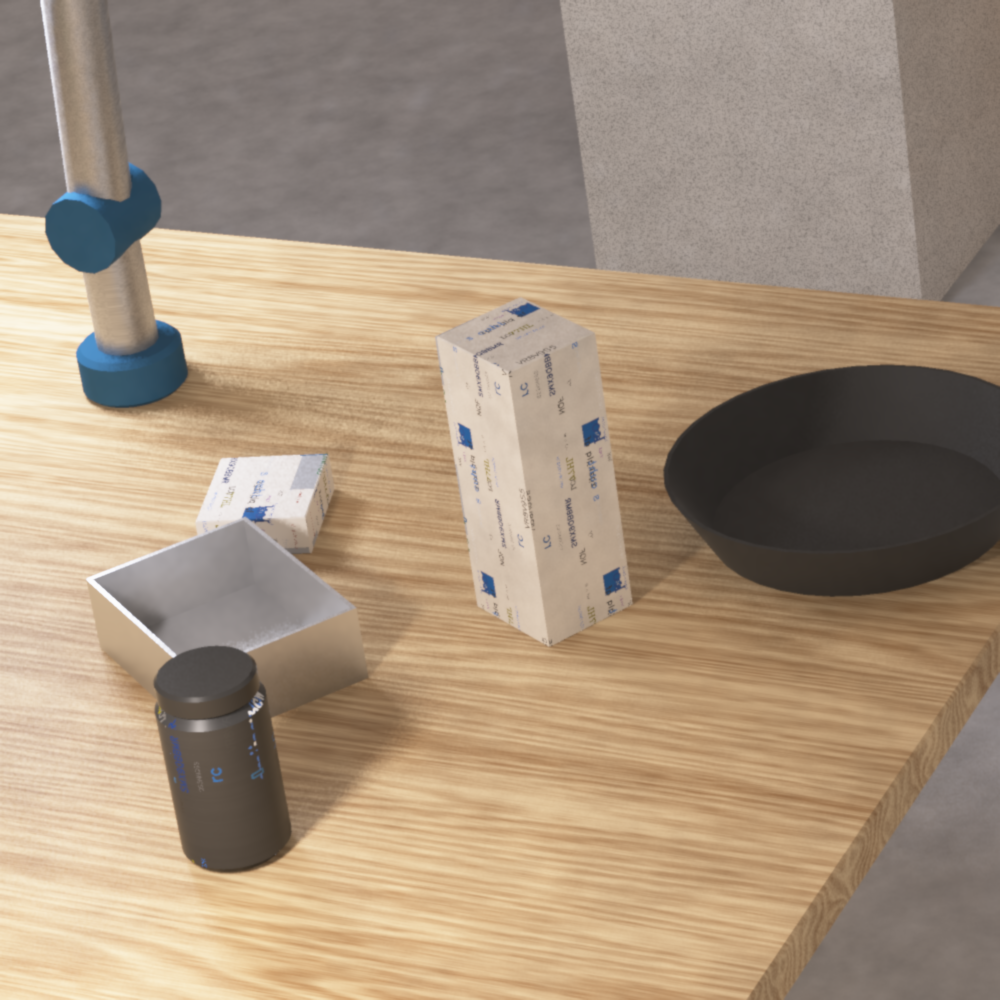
How far from the camera would you say the jar at pixel (x=221, y=759) is? A rough figure will do.
=> 251 cm.
what depth is the spot at (x=274, y=633) at
A rough figure will do.
=> 277 cm.
Say the depth of the pan at pixel (x=845, y=478). A rough figure will do.
=> 285 cm.
How much distance lies between the pan at pixel (x=845, y=478) and the jar at pixel (x=221, y=759), point to point? A rough figure will do.
=> 53 cm.
